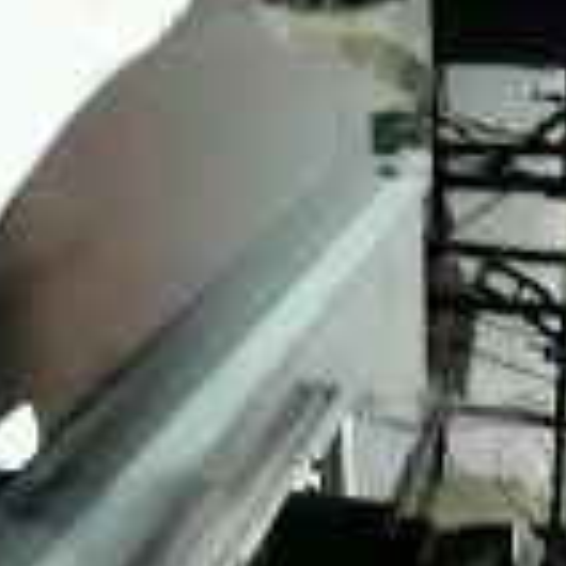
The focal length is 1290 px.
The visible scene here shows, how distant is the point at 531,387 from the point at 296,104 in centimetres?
271.6

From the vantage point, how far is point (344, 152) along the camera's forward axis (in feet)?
3.169

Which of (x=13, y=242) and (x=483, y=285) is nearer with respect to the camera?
(x=13, y=242)

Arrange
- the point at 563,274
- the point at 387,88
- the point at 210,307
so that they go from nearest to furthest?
the point at 210,307, the point at 387,88, the point at 563,274

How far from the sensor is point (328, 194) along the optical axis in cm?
93.6

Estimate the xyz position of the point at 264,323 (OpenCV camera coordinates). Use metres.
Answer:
(-0.011, 0.024, 0.775)

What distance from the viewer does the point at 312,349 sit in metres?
0.901

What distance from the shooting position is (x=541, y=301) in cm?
340.4

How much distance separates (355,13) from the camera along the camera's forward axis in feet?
3.063

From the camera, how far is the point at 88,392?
0.591 metres

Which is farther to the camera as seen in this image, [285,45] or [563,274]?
[563,274]

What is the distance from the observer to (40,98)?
528mm

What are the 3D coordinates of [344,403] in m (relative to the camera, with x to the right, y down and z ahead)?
(0.043, 0.085, 0.906)

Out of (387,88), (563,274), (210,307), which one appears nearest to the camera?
(210,307)

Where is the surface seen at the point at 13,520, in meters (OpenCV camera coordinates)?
(-0.112, 0.099, 0.526)

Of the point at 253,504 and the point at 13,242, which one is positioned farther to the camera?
the point at 253,504

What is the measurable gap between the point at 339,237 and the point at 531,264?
255.5cm

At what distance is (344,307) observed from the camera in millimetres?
975

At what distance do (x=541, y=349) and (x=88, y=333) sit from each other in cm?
294.7

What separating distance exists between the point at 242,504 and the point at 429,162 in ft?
1.848

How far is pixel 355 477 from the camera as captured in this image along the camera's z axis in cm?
99.0

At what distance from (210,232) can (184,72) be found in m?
0.097

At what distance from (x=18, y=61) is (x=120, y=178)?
109mm
